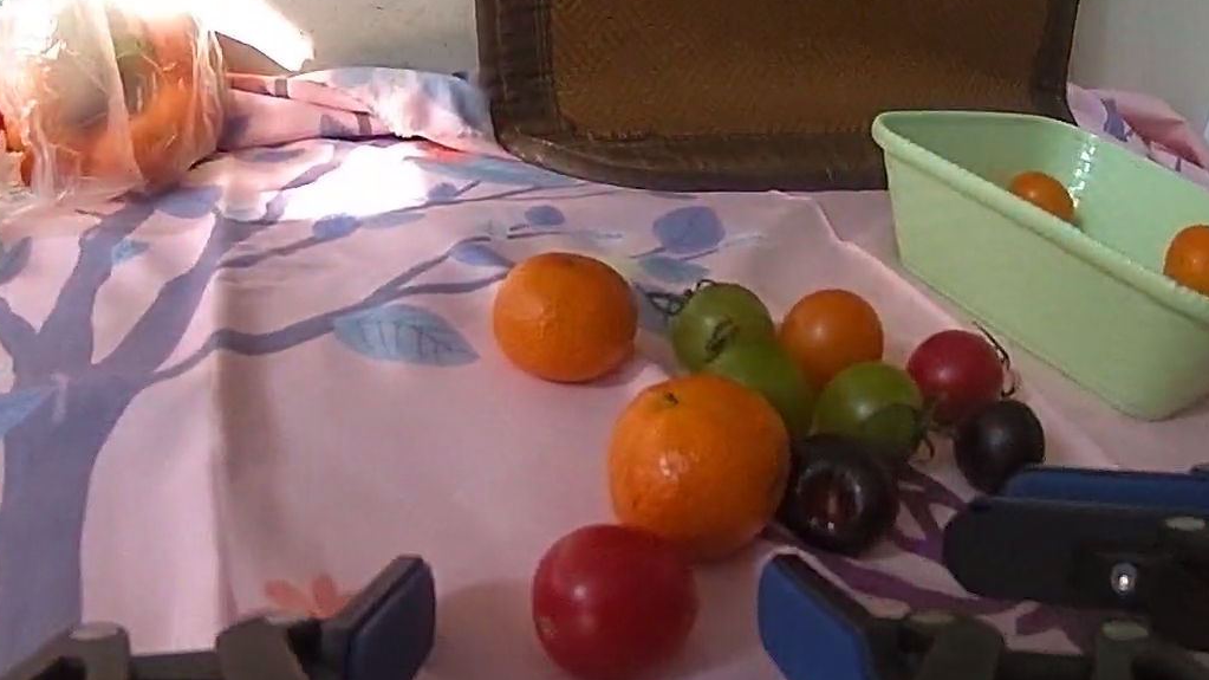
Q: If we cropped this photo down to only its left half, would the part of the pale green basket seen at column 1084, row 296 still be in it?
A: No.
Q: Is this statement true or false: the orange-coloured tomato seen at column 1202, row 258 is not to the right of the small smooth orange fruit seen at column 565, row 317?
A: False.
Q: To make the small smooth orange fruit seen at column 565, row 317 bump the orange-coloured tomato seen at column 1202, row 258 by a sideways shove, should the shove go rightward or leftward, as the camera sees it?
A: Rightward.
